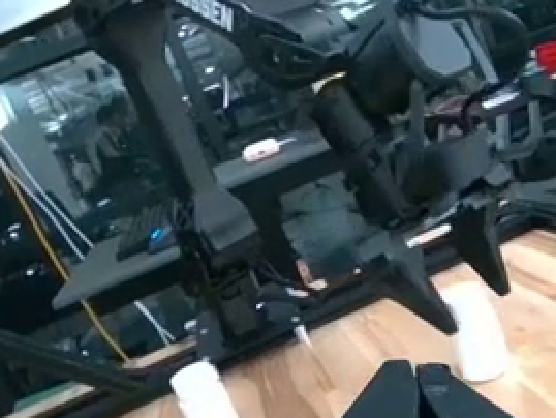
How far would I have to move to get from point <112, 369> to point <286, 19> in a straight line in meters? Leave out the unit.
0.477
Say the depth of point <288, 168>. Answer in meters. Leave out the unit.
1.290
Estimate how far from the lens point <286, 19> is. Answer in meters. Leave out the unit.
0.526
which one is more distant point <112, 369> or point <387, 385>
point <112, 369>
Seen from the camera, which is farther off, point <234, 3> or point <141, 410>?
point <141, 410>
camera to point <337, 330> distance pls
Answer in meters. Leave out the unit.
0.736
